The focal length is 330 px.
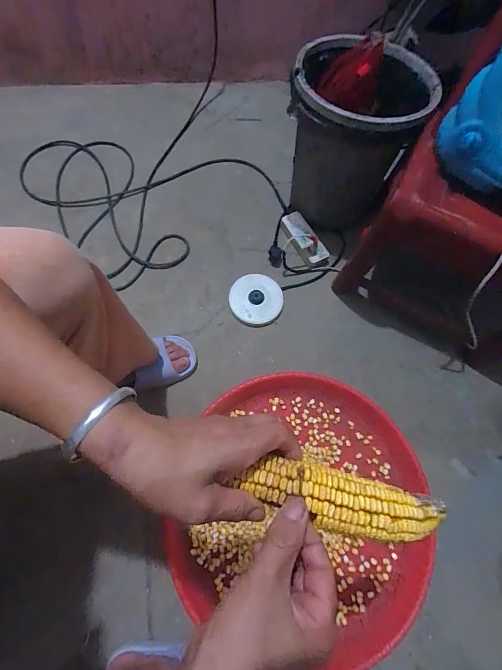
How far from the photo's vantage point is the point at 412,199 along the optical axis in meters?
0.532

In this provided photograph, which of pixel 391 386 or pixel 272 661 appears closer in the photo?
pixel 272 661

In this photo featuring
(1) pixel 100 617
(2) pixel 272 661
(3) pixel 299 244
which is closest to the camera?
(2) pixel 272 661

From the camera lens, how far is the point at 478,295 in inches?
23.53

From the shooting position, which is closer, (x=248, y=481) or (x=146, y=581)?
(x=248, y=481)

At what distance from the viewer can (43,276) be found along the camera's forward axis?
27.6cm

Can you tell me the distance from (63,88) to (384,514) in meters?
1.314

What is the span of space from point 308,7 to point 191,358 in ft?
3.446

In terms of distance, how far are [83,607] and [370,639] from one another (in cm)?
48.6

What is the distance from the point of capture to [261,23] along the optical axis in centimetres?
95.1

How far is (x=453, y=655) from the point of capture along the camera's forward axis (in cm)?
61.2

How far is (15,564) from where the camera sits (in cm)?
59.9

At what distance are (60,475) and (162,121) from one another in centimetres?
97.1

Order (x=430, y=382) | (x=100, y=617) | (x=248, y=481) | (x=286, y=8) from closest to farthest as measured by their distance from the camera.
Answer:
(x=248, y=481) → (x=100, y=617) → (x=430, y=382) → (x=286, y=8)

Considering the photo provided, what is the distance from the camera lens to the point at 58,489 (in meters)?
0.663

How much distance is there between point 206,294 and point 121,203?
344 millimetres

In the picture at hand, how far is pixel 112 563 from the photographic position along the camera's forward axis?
626mm

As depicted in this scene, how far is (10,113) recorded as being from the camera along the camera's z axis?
0.912 m

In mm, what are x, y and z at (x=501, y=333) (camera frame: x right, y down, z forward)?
(496, -6, 668)

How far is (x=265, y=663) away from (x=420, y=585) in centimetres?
54.1

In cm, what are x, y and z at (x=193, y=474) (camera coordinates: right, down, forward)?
(-3.9, 9.3, 22.9)

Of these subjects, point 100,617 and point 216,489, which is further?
point 100,617

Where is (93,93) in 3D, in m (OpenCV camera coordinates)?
(-0.466, -0.716, 0.925)
